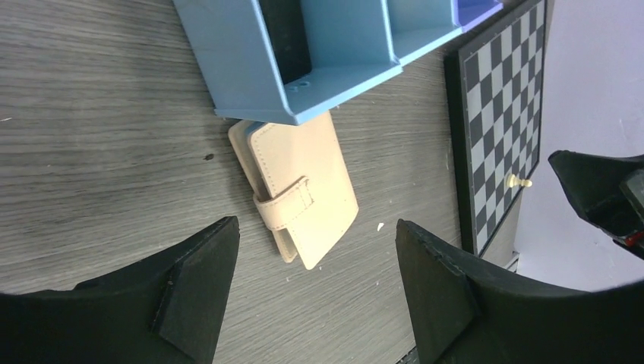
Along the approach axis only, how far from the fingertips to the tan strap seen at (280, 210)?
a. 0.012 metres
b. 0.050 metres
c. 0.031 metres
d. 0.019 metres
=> c
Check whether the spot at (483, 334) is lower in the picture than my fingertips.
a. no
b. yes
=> b
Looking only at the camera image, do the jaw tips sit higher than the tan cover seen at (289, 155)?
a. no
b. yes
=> a
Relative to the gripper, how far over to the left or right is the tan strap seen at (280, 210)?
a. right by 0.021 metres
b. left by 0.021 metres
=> b
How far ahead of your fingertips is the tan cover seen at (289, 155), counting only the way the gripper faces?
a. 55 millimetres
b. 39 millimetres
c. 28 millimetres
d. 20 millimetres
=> a
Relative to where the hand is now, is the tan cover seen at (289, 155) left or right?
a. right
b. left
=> b
